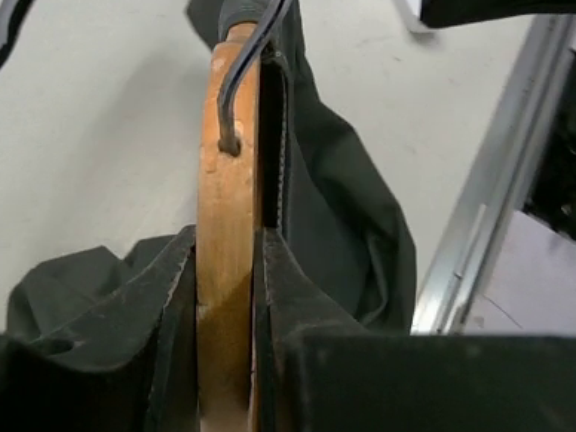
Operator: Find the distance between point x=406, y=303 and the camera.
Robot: 0.461 m
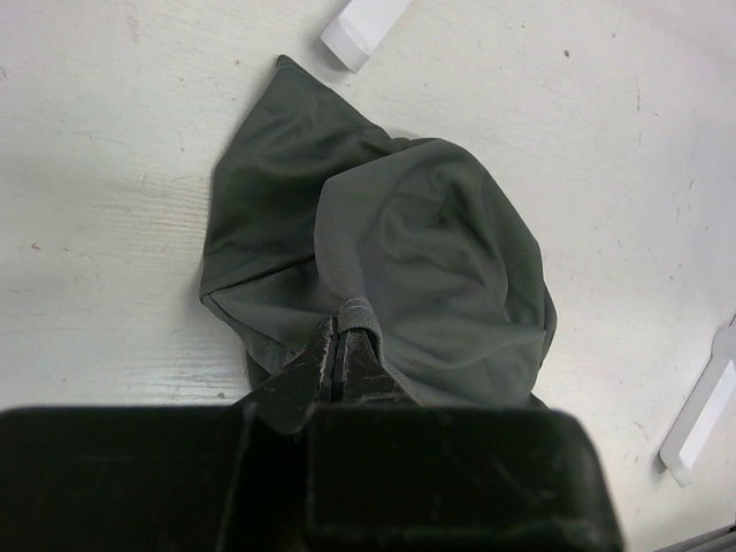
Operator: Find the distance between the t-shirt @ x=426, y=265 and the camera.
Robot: 0.302 m
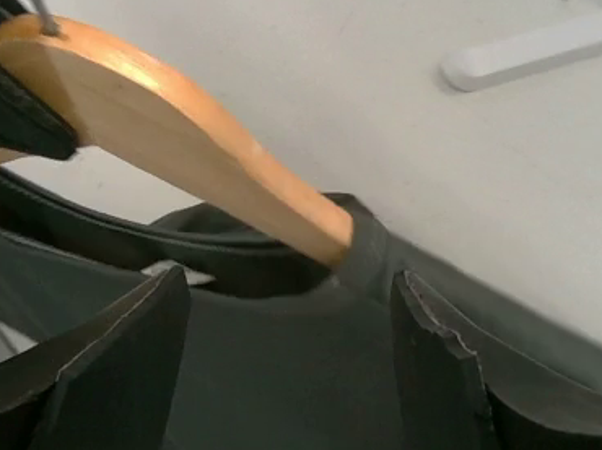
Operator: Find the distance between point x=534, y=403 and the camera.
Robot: 0.075 m
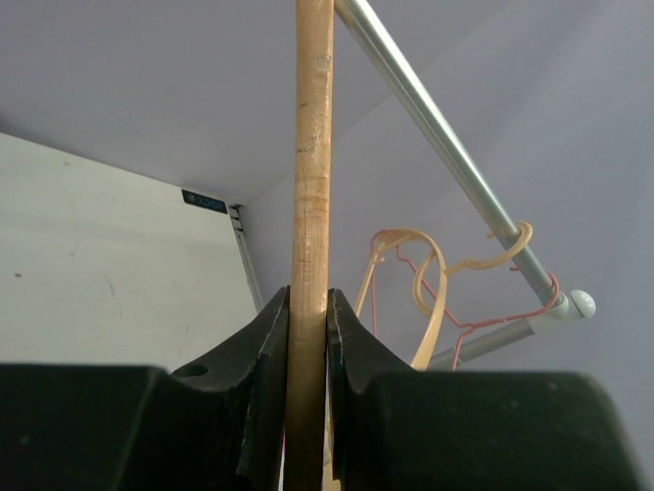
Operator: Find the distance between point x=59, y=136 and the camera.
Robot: 0.591 m
